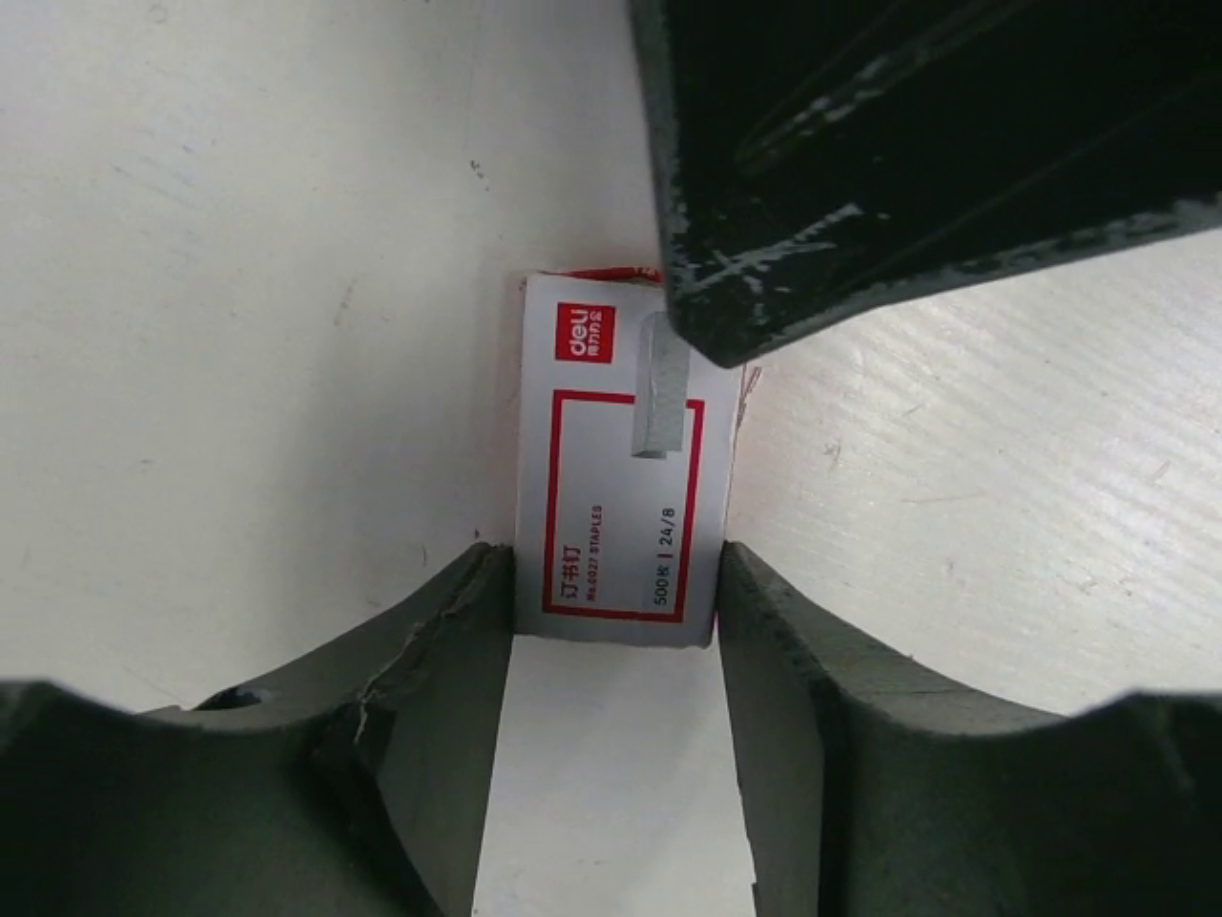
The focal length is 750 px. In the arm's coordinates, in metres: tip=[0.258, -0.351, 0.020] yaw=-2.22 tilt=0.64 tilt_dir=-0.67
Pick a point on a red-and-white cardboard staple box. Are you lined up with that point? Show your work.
Red-and-white cardboard staple box: pixel (621, 480)
Spot straight below the gripper: (612, 556)
Offset right in the picture ≈ 0.002 m
Offset up in the picture ≈ 0.019 m
Picture right, in the arm's axes = (cos(yaw), sin(yaw)) = (cos(-2.22), sin(-2.22)) = (-0.605, -0.797)
Picture up, in the arm's axes = (-sin(yaw), cos(yaw)) = (0.797, -0.605)
Move = offset right × picture right + offset up × picture up = 0.002 × (-0.605, -0.797) + 0.019 × (0.797, -0.605) = (0.014, -0.013) m
Goal = tip + move = (0.258, -0.351) + (0.014, -0.013) = (0.272, -0.364) m
Length of the move = √(0.014² + (-0.013)²) = 0.019 m
Lined up (within 0.02 m)? 0.019 < 0.02, so yes
